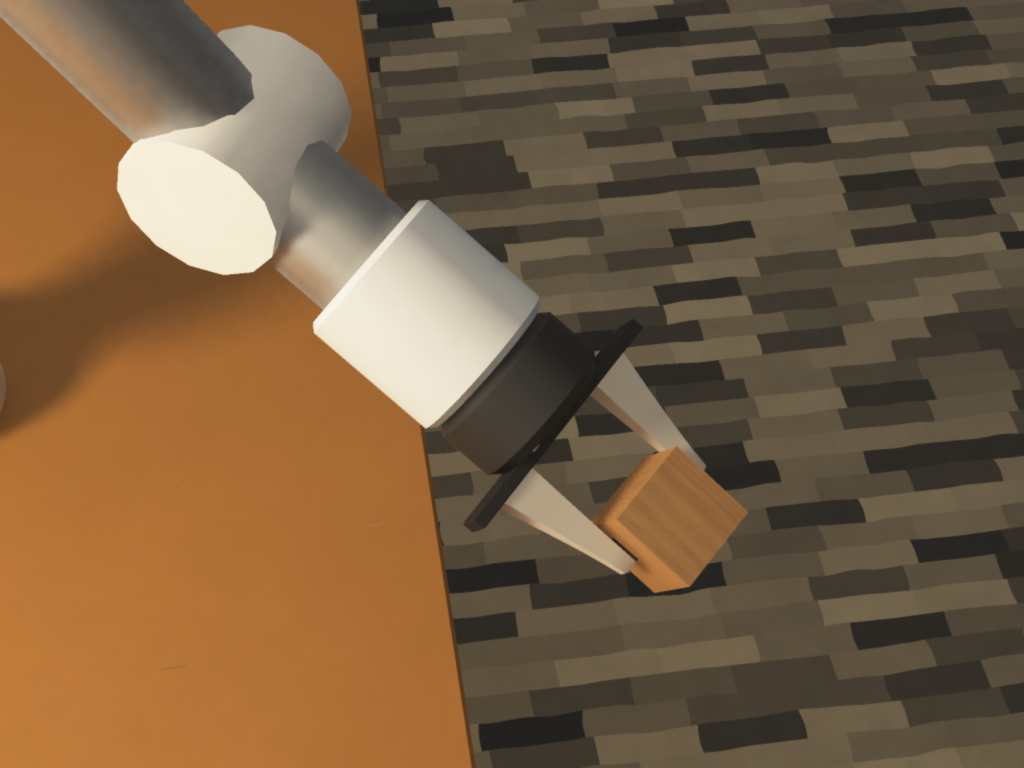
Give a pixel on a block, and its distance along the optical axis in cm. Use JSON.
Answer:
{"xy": [670, 519], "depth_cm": 73.8}

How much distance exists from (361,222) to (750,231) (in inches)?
55.88

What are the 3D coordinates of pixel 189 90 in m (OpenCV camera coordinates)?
(-0.124, -0.113, 0.685)

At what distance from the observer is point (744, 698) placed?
5.542 ft

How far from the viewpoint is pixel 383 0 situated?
7.733ft

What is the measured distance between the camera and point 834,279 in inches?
80.42

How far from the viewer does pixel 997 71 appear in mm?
2283

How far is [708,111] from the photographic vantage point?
2225 mm

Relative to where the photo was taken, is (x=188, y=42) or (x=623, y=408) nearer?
(x=188, y=42)

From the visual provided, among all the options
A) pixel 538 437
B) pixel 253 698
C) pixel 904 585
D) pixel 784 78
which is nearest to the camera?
pixel 538 437

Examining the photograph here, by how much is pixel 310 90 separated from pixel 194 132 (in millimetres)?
58

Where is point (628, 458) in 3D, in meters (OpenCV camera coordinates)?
(0.122, 0.078, 1.872)

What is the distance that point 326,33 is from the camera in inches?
43.49

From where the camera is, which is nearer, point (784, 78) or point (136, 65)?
point (136, 65)

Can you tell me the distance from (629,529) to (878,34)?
173.0 centimetres

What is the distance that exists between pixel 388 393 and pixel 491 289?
0.062 m

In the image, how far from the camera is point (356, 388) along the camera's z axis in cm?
92.1

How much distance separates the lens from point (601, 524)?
75.0cm
